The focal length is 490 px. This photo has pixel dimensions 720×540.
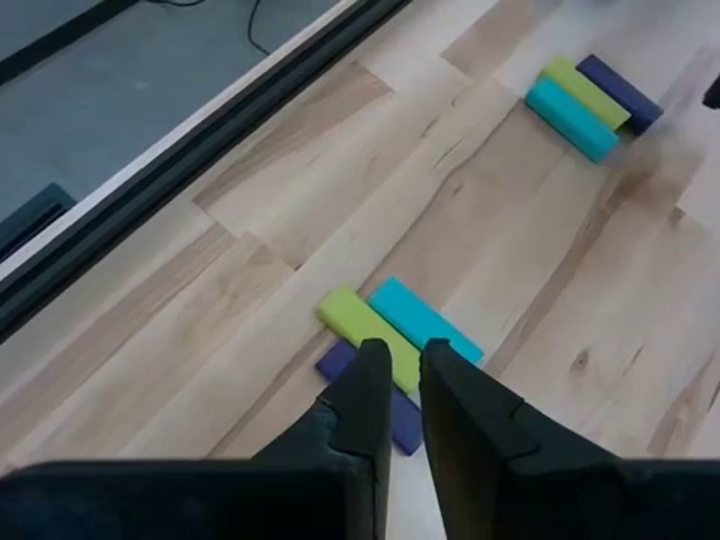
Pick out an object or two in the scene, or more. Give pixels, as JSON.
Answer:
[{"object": "trio", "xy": [389, 330]}]

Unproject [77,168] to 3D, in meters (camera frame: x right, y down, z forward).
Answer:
(-0.732, -0.262, 1.257)

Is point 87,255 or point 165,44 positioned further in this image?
point 165,44

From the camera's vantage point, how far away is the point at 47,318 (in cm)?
29.3

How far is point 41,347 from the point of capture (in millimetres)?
287

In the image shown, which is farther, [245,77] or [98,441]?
[245,77]

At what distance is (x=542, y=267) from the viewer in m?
0.34

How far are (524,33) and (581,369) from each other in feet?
0.94

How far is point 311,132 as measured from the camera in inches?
14.17

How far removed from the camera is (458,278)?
0.33m

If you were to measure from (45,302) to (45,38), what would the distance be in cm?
148.1

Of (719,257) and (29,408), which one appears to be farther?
(719,257)

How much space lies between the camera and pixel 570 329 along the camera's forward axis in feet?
1.06

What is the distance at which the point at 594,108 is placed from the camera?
0.38 m

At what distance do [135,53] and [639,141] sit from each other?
143.8cm

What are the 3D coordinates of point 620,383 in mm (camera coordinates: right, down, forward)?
(170, 74, 314)

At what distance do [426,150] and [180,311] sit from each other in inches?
8.18

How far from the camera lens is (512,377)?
0.31 meters
